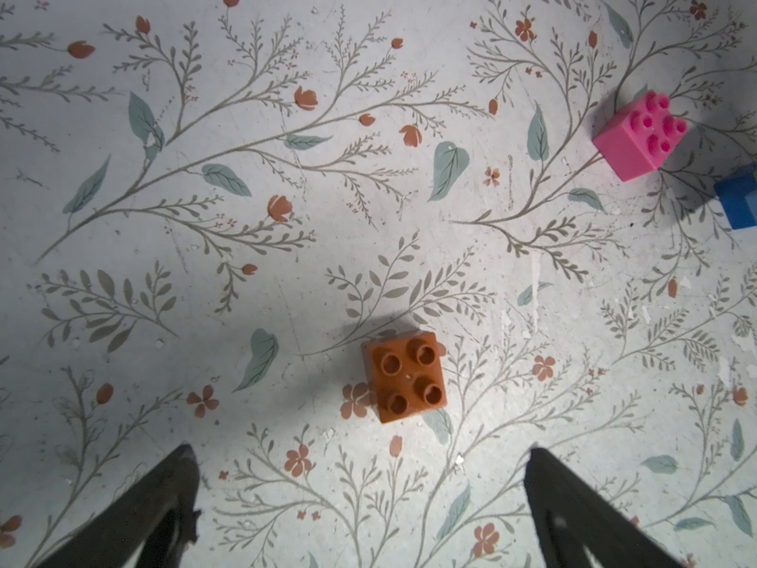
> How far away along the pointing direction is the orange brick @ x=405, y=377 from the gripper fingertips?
Looks like 0.045 m.
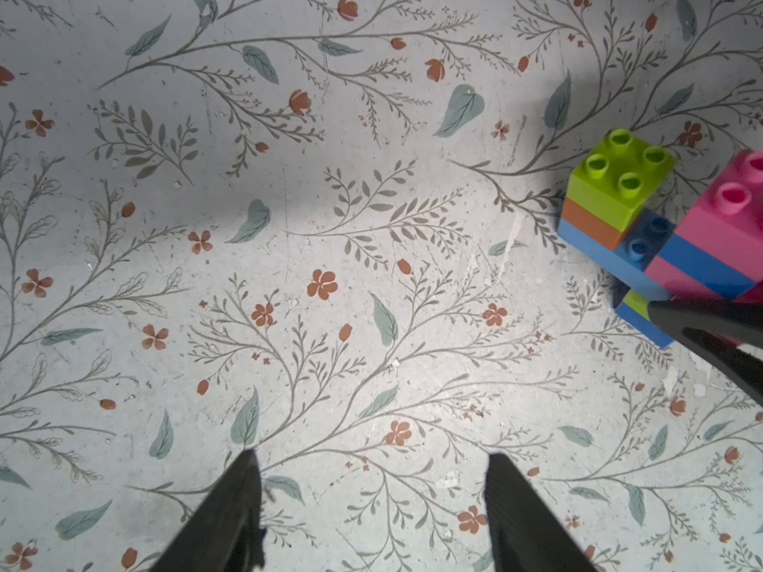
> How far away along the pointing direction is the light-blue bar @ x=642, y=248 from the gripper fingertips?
Looks like 0.108 m.
